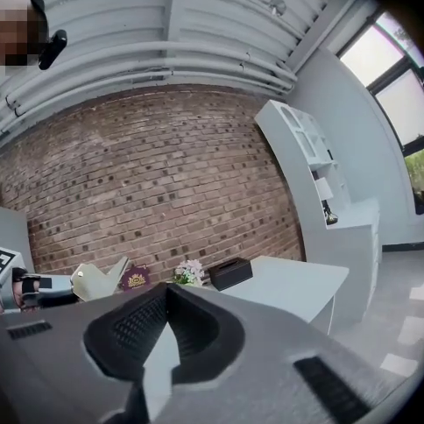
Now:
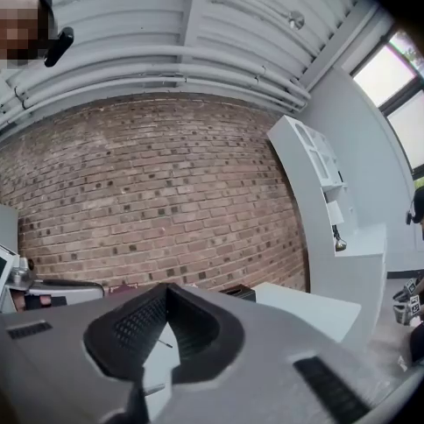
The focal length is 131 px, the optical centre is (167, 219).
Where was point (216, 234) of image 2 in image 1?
[212, 215]
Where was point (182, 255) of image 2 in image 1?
[183, 236]
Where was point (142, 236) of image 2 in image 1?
[145, 222]
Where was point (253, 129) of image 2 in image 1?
[241, 114]
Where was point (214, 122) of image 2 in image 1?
[202, 111]
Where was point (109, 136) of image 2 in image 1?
[105, 134]
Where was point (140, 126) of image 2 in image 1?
[133, 122]
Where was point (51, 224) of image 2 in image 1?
[59, 222]
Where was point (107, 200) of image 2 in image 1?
[110, 193]
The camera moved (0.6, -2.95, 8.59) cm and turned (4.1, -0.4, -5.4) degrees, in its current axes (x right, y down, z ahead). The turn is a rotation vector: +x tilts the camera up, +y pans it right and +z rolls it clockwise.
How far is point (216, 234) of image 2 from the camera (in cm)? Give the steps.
Match in image 1: (212, 215)
Lens distortion: small
Corrected for the turn = (212, 215) rotated by (-4.1, 0.4, 5.4) degrees = (213, 229)
Disparity in y = 229 − 234 = -5 px, too small to triangulate
Depth ≈ 78.0 cm
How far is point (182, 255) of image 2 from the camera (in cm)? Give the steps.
Match in image 1: (183, 236)
Lens distortion: small
Corrected for the turn = (183, 236) rotated by (-4.1, 0.4, 5.4) degrees = (182, 247)
Disparity in y = 247 − 255 = -8 px, too small to triangulate
Depth ≈ 73.9 cm
